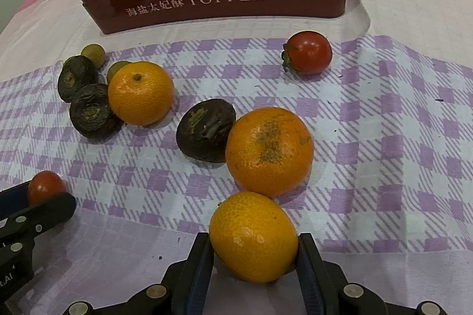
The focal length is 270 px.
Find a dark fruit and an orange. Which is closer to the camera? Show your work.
Dark fruit: pixel (205, 126), depth ≈ 13.1 cm
Orange: pixel (253, 236), depth ≈ 10.1 cm
Comparison: 10.1 < 13.1
Closer: orange
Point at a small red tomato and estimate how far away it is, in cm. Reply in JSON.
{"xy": [306, 54], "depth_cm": 14.0}
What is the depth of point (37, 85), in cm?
21.5
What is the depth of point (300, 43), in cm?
13.9
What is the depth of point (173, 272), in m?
0.089
